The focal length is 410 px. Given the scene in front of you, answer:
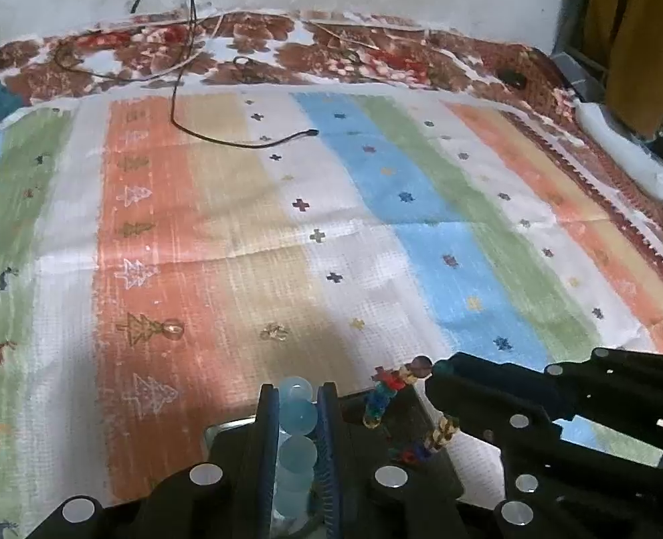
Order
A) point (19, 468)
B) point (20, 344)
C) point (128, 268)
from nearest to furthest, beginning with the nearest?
point (19, 468)
point (20, 344)
point (128, 268)

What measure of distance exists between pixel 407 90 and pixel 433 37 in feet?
1.138

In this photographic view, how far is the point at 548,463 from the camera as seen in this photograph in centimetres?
10.3

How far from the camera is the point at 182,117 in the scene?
1.874 feet

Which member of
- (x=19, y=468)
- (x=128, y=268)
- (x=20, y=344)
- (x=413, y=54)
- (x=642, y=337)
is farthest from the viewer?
(x=413, y=54)

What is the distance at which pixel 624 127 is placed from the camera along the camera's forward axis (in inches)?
35.06

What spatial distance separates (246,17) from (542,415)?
3.326 feet

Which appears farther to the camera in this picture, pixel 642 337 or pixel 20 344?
pixel 642 337

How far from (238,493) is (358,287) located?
13.11 inches

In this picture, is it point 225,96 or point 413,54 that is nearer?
point 225,96

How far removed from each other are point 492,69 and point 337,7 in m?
0.456

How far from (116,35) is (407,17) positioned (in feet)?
2.543

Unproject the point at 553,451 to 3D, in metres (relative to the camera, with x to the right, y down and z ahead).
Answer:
(0.069, 0.054, 0.104)

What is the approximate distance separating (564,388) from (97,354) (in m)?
0.317

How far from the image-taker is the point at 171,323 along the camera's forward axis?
1.078ft

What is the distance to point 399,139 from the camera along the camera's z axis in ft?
2.119

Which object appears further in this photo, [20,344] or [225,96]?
[225,96]

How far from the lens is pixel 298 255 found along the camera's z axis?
414 mm

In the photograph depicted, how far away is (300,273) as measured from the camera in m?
0.398

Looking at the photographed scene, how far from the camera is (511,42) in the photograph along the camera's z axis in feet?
3.685

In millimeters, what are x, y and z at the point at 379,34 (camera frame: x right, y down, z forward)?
(133, -608, 937)

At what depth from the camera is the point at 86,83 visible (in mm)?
627

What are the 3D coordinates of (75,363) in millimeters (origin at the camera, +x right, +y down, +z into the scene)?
(-204, 73, 276)
